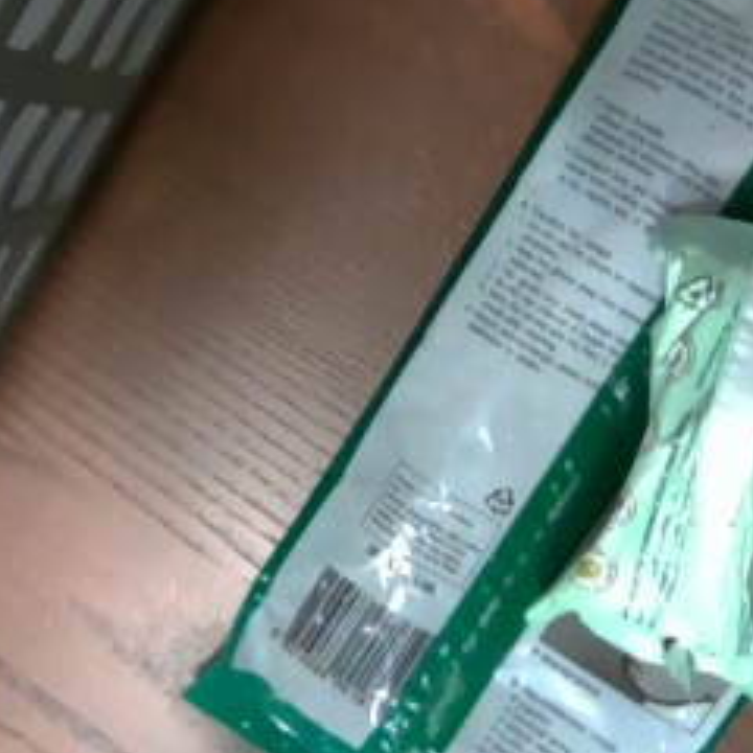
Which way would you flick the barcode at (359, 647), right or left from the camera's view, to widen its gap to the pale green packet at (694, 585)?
left
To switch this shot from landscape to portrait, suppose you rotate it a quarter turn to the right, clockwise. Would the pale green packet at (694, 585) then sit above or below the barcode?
below
